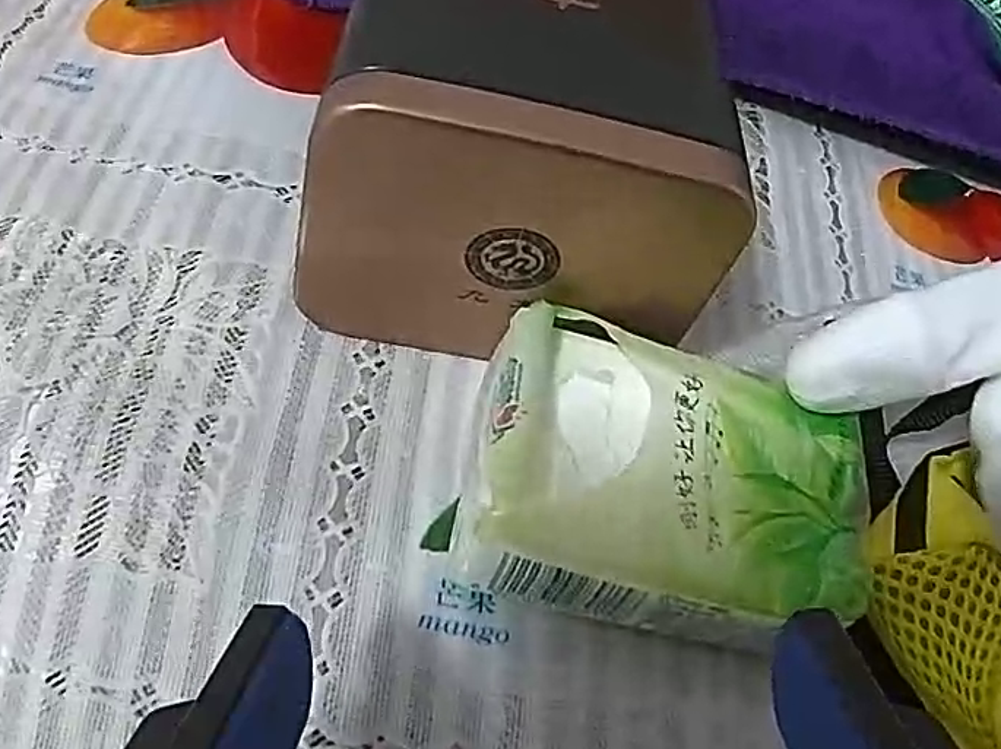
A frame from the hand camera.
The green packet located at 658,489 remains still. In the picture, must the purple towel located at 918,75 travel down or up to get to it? Down
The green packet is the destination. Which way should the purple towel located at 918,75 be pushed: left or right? Left
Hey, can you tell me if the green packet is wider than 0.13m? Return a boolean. False
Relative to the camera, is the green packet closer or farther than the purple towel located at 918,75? Closer
